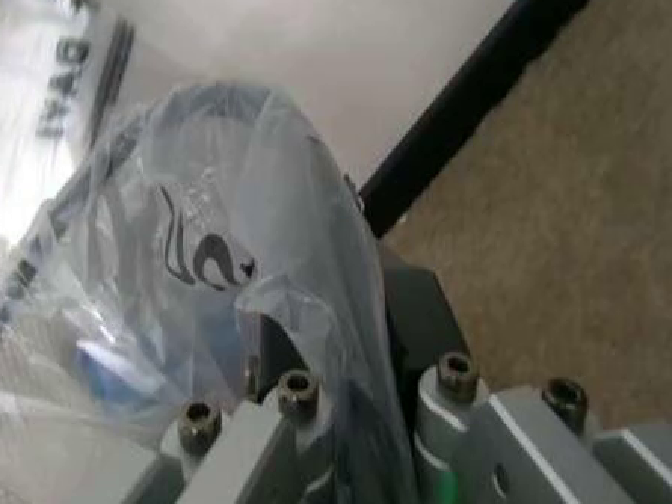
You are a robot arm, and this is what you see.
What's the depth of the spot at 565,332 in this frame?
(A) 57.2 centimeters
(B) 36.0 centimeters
(B) 36.0 centimeters
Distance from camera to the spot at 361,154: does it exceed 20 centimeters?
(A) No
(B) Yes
(B) Yes
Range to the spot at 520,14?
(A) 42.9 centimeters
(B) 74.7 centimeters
(A) 42.9 centimeters
